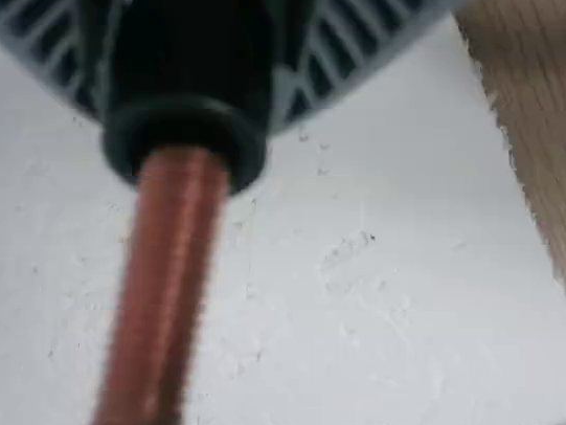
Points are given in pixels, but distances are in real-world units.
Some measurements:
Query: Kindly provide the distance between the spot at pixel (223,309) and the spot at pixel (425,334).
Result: 11.0cm
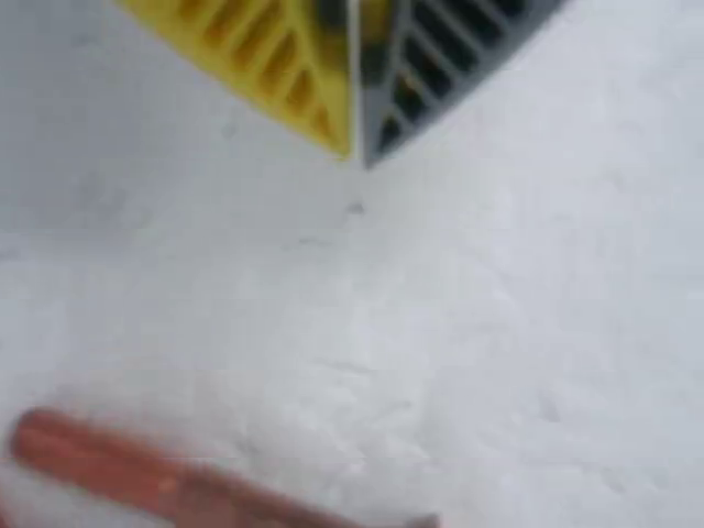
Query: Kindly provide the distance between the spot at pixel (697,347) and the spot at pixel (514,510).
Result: 8.0cm
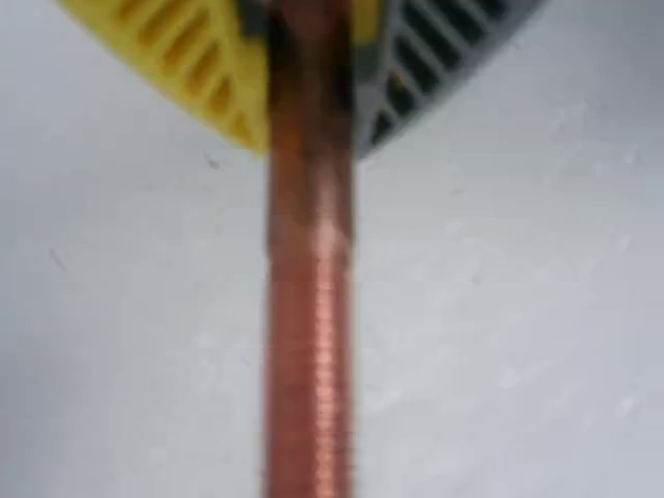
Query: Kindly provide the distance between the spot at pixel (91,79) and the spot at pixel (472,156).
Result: 14.6cm
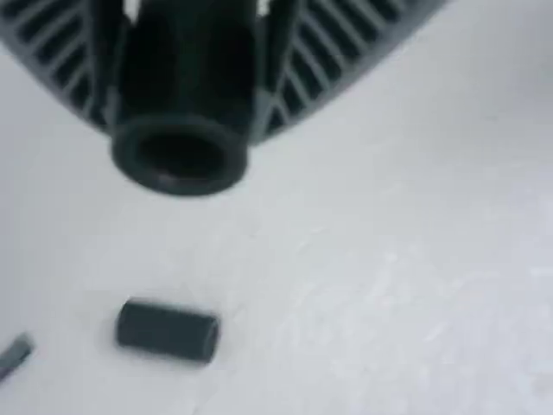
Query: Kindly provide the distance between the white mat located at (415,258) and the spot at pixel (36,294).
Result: 28.1cm
